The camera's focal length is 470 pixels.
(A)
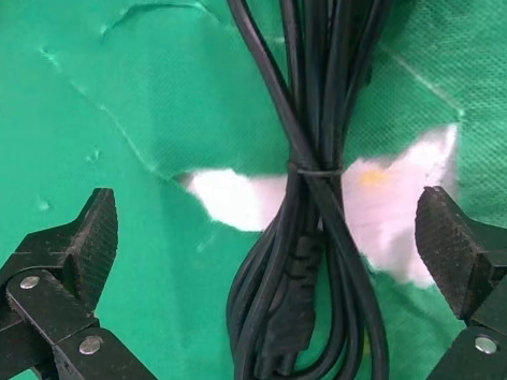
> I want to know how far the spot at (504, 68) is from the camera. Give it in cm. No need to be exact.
approximately 19 centimeters
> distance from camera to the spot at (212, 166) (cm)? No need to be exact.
approximately 25 centimeters
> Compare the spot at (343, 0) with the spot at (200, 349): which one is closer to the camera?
the spot at (343, 0)
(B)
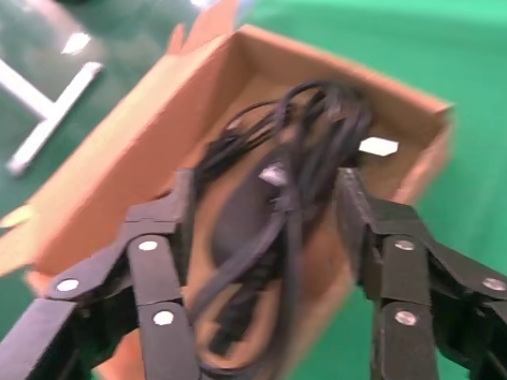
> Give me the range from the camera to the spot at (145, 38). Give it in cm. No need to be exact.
approximately 159 centimeters
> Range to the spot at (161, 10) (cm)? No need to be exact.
approximately 163 centimeters
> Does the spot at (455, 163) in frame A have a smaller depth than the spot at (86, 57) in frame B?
yes
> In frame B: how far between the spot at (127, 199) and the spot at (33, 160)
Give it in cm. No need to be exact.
approximately 126 centimeters
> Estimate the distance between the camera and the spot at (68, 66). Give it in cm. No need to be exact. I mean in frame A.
approximately 26 centimeters
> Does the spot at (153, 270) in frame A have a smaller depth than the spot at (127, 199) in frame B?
yes
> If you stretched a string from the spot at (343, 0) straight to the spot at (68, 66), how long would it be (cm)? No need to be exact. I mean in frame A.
approximately 17 centimeters
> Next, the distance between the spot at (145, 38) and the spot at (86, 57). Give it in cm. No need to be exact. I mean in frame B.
approximately 23 centimeters
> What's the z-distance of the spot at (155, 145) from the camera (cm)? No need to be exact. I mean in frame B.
approximately 35 centimeters
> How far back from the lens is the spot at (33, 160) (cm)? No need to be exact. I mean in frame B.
approximately 145 centimeters
